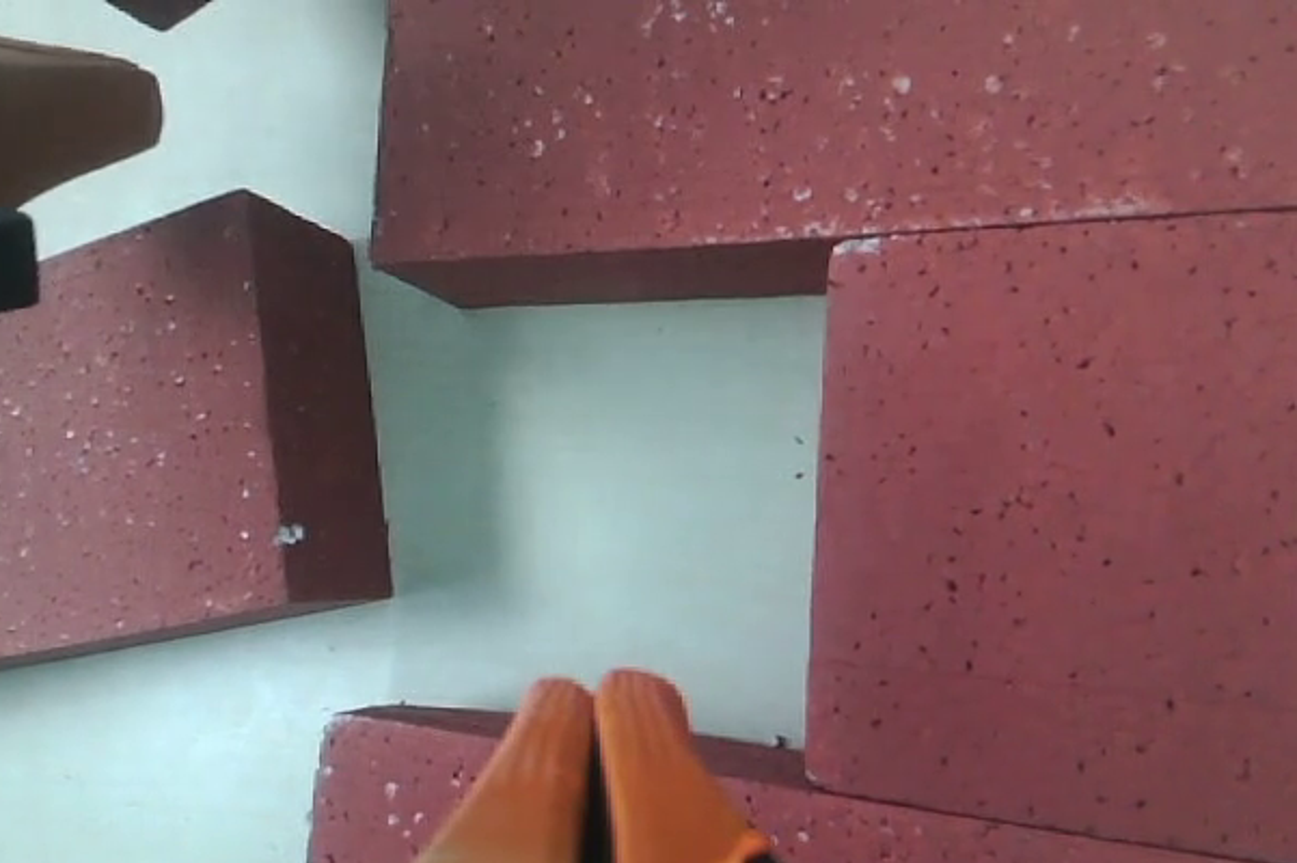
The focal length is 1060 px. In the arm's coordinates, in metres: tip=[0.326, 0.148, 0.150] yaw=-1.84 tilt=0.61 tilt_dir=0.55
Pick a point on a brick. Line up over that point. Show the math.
Brick: at (147, 443)
Going straight down, the gripper lands at: (836, 650)
Offset right in the picture: about -0.169 m
Offset up in the picture: about 0.044 m
Picture right, in the arm's axes = (cos(yaw), sin(yaw)) = (cos(-1.84), sin(-1.84)) = (-0.266, -0.964)
Picture up, in the arm's axes = (-sin(yaw), cos(yaw)) = (0.964, -0.266)
Move = offset right * picture right + offset up * picture up = -0.169 * (-0.266, -0.964) + 0.044 * (0.964, -0.266) = (0.087, 0.151) m
Target = tip + move = (0.326, 0.148) + (0.087, 0.151) = (0.413, 0.299) m
Distance to move = sqrt(0.087^2 + 0.151^2) = 0.174 m
Already lined up (within 0.02 m)? 0.174 >= 0.02, so no
